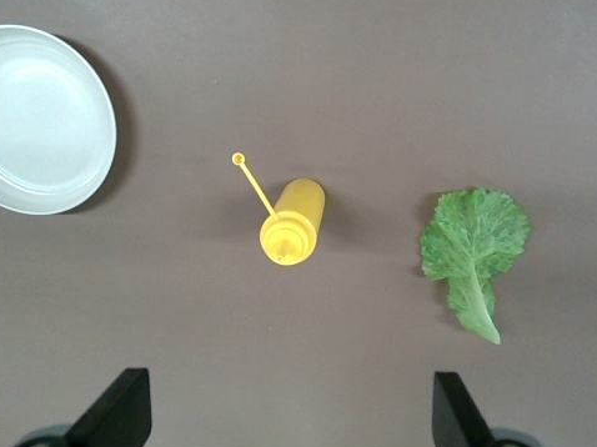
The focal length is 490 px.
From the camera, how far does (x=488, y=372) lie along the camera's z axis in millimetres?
579

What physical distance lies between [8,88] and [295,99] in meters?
0.312

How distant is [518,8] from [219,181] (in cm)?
36.1

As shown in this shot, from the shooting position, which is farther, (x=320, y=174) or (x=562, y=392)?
(x=562, y=392)

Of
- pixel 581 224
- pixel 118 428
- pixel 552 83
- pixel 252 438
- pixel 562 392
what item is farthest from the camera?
pixel 252 438

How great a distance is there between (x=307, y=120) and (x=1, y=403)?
55.0 centimetres

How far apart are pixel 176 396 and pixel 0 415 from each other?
24.3 centimetres

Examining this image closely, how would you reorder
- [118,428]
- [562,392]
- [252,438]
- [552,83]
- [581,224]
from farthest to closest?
[252,438]
[562,392]
[581,224]
[552,83]
[118,428]

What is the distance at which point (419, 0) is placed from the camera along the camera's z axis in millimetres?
469

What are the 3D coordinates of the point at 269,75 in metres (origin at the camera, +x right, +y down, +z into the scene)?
(-0.031, -0.156, 0.506)

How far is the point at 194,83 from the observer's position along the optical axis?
517 millimetres

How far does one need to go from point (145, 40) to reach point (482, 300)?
45.3 cm

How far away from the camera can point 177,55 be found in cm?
51.1

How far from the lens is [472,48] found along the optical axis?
476 mm

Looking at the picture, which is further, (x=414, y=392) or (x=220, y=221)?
(x=414, y=392)

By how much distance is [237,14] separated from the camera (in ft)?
1.615

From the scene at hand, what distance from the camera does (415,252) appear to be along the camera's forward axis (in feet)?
1.791

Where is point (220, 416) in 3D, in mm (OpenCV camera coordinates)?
(-100, 248, 636)

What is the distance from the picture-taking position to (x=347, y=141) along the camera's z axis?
51.8 centimetres

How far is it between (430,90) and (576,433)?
1.526ft

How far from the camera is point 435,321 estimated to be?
0.568 metres

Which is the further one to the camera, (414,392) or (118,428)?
(414,392)

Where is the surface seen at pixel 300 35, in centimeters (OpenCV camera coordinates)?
(0.2, -19.4, 49.1)
